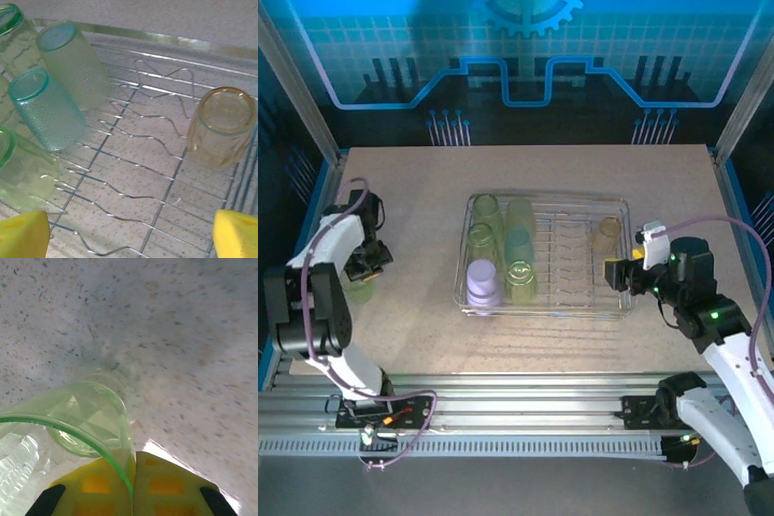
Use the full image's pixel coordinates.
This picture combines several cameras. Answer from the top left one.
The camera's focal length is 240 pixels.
how far is the frosted cup at (72, 58) in front of gripper along the direction its pointing
Measure in centimeters.

24.7

What's the planar correction from the current tool axis to the frosted cup at (72, 58) (centimeters)? Positive means right and down.

-7.2, -2.4

what's the side-to-side gap from the fingers to the teal cup at (47, 106)
Measure in centimeters. Positive means right.

-9.9

Quick sanity check: is the tan cup at (223, 128) closer than 20 cm to the end effector tips?

Yes.

Compute the distance along the gripper's forward axis from the finger tips to the teal cup at (47, 106). Measure in centimeters.

20.3

